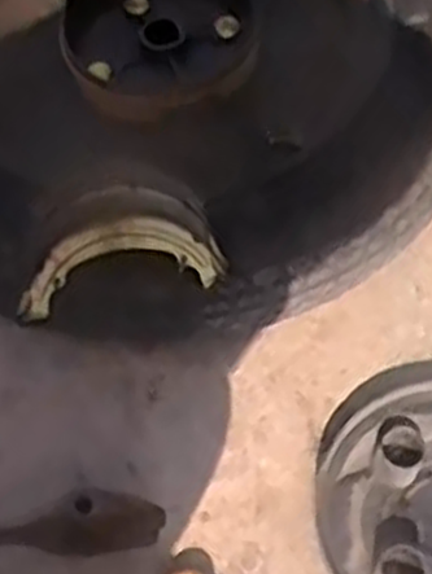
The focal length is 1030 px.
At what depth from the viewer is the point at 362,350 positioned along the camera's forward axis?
2.170 feet

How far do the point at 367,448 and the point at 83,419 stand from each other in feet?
0.60

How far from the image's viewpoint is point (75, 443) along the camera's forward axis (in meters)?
0.65

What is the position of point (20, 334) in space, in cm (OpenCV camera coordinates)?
(-12.6, 3.1, 66.8)

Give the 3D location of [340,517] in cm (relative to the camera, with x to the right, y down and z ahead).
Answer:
(7.2, 13.3, 58.3)

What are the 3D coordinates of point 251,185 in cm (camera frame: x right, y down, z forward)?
(2.2, -6.3, 65.2)

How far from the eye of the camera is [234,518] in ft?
2.00

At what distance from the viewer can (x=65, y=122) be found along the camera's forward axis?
70.5 centimetres

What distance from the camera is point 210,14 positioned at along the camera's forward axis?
757 millimetres

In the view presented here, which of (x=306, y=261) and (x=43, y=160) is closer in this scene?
(x=306, y=261)

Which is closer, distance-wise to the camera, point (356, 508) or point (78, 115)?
point (356, 508)

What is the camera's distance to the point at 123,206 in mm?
587

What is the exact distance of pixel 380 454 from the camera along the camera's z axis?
598mm

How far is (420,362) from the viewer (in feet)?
2.15

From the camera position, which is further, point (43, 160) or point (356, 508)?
point (43, 160)

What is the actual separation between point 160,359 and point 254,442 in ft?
0.28

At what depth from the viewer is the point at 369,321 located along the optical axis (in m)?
0.67

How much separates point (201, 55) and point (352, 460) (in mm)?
324

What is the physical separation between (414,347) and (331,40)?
0.23 metres

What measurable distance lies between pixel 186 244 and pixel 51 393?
0.16 meters

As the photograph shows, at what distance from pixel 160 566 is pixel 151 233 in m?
0.19
